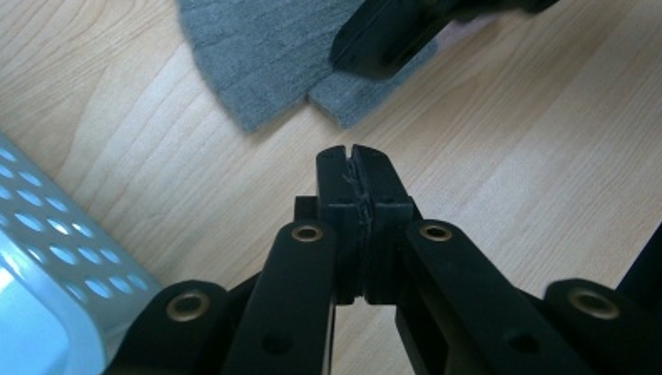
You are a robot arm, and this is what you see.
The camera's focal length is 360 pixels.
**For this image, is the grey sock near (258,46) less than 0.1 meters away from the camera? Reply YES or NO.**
NO

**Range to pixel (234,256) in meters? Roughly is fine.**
Close to 0.17 meters.

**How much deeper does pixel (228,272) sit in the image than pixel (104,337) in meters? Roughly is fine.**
Depth difference is 0.08 meters.

